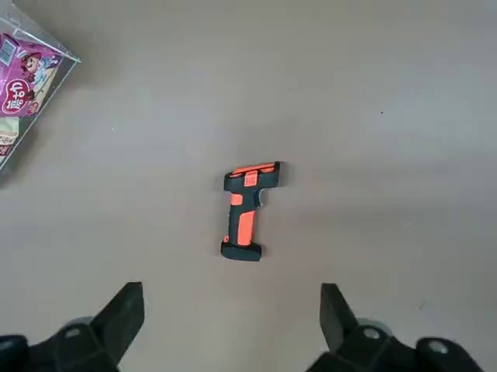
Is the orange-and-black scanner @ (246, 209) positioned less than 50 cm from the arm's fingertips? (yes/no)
yes
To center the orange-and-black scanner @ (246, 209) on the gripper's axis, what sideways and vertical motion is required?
left: 0.4 cm and down: 3.5 cm
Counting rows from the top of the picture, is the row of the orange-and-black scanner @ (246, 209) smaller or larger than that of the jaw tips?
smaller
